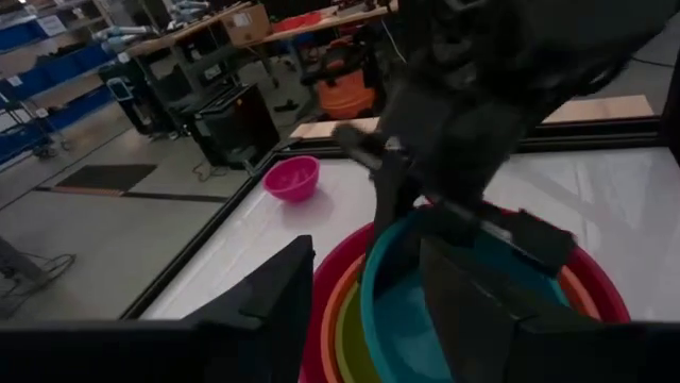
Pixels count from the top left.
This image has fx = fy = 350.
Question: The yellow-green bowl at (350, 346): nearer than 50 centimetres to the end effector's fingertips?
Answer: yes

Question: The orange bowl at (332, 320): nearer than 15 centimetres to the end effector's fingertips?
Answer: no

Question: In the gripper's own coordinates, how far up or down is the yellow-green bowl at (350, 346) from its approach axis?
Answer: 17.6 centimetres down

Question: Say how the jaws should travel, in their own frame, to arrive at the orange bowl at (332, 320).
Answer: 2.1 centimetres left, then 16.7 centimetres down, then 16.7 centimetres forward

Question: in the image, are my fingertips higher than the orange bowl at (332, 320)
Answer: yes

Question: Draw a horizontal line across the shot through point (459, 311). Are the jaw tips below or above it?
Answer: above

